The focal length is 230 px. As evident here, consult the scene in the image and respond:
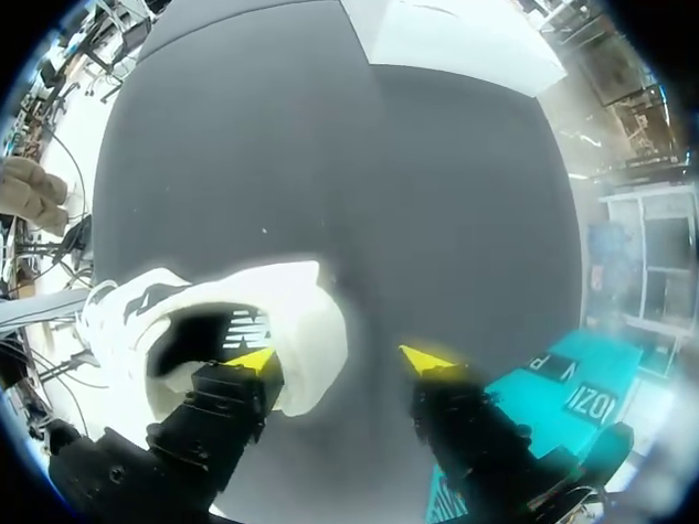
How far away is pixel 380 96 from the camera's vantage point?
0.194 m

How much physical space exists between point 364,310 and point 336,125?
172 mm

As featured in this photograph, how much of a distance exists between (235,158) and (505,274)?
0.297 metres

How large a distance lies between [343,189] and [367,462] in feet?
1.012

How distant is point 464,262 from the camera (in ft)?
0.677

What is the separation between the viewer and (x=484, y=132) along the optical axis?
0.680 ft

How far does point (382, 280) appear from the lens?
199 mm

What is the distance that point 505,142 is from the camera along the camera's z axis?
211 millimetres

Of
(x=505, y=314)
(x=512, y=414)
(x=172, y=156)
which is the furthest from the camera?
(x=505, y=314)

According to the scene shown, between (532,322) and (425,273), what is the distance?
7.03 inches

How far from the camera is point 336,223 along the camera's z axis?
0.194m

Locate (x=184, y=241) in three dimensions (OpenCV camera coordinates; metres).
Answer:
(-0.155, -0.020, 0.180)

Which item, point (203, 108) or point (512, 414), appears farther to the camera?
point (203, 108)

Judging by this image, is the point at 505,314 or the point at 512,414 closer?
the point at 512,414

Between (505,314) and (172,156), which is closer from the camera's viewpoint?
(172,156)

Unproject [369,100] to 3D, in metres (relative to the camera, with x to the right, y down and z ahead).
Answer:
(0.021, -0.162, 0.193)

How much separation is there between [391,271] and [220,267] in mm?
151

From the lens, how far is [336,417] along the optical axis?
0.652ft

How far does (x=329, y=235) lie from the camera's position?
0.634 feet

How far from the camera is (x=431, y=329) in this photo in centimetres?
20.5

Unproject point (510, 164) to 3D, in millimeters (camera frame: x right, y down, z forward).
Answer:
(193, -116, 212)

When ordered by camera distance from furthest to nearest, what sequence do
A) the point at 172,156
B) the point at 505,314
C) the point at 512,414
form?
the point at 505,314 → the point at 172,156 → the point at 512,414

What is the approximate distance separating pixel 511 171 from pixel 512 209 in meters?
0.048
